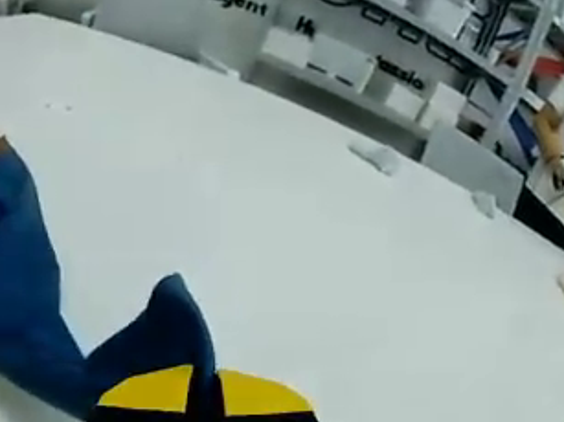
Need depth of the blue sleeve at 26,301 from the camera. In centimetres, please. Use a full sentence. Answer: The blue sleeve at 26,301 appears at a camera distance of 21.9cm.
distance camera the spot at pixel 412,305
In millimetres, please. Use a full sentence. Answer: In this image, the depth of the spot at pixel 412,305 is roughly 466mm.
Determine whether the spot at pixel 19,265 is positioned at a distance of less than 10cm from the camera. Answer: No.
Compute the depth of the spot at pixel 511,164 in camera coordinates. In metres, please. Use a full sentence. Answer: The spot at pixel 511,164 sits 2.812m from the camera.
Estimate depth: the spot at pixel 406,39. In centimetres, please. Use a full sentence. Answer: In this image, the depth of the spot at pixel 406,39 is roughly 246.6cm.
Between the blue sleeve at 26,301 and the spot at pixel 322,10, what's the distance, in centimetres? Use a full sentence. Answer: The distance separating the blue sleeve at 26,301 and the spot at pixel 322,10 is roughly 262.7cm.
